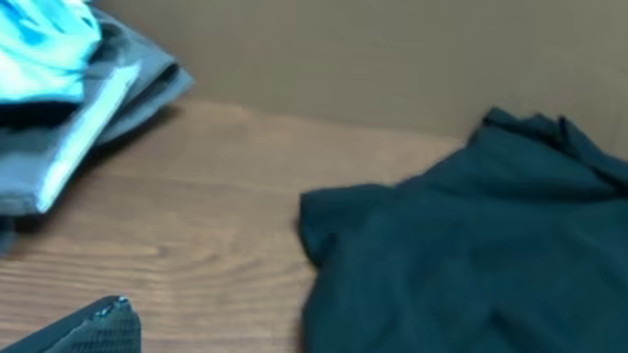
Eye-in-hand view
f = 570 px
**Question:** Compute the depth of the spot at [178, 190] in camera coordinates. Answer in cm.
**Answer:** 48.1 cm

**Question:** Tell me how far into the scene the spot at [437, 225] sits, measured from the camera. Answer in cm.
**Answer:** 45.5 cm

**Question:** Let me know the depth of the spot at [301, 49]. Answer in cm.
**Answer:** 59.4 cm

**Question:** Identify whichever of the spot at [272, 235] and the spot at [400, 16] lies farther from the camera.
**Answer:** the spot at [400, 16]

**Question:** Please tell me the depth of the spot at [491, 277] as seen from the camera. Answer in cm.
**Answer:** 42.2 cm

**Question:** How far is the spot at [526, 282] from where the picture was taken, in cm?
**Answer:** 42.2 cm

